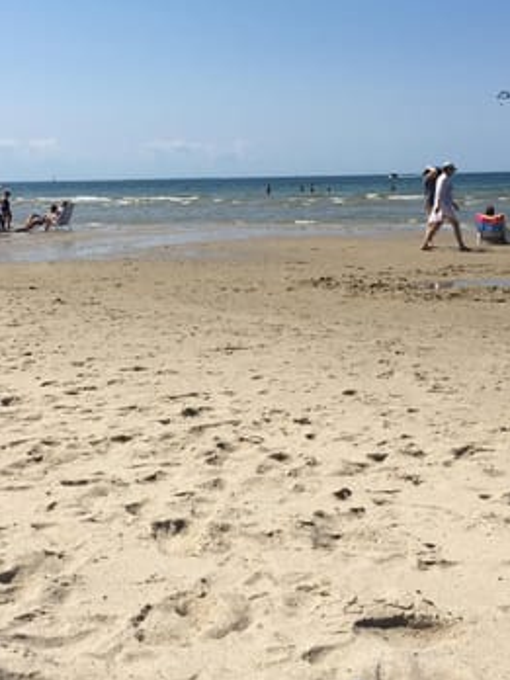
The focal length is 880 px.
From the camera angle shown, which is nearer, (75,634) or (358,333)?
(75,634)

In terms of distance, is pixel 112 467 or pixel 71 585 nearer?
pixel 71 585

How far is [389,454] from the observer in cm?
501

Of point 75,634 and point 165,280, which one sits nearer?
point 75,634

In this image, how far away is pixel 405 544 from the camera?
12.5ft

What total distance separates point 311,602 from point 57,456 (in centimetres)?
212

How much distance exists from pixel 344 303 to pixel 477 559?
25.3ft

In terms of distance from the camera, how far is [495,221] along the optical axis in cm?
1862

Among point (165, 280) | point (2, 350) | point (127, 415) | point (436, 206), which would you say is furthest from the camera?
point (436, 206)

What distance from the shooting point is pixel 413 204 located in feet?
144

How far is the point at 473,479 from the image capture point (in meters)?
4.60

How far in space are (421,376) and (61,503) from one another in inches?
140

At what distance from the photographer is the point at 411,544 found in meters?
3.82

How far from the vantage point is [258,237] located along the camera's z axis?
2529 centimetres

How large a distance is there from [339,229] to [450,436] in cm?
2290

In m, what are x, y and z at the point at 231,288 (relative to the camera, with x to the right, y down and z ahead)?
(-0.35, -0.78, 13.14)

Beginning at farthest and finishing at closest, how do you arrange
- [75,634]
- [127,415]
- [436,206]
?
[436,206] > [127,415] > [75,634]

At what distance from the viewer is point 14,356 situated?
7.81 m

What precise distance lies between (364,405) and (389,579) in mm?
2614

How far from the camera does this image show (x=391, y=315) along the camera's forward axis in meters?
10.2

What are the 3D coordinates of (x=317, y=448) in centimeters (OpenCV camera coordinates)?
(36, 62, 511)

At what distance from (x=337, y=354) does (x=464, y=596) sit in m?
4.59

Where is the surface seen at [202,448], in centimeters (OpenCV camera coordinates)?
(-30, 62, 512)
